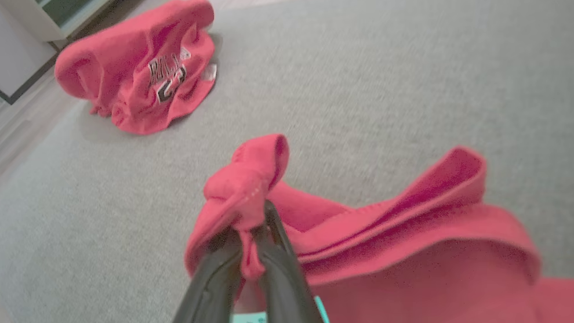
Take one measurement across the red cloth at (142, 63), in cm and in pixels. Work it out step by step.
Physical size ≈ 10.7 cm
Edge pixels: (125, 21), (168, 124)
Apparent size = √((168 - 125)² + (124 - 21)²) = 112 px
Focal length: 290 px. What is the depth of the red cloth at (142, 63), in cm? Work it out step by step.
Depth = focal length × physical size / apparent size = 290 × 10.7 / 112 = 27.7 cm
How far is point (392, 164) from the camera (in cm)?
16.6
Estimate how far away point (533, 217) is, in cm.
12.5
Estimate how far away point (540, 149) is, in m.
0.138
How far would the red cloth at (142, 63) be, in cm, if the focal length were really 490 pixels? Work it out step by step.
Depth = focal length × physical size / apparent size = 490 × 10.7 / 112 = 46.8 cm
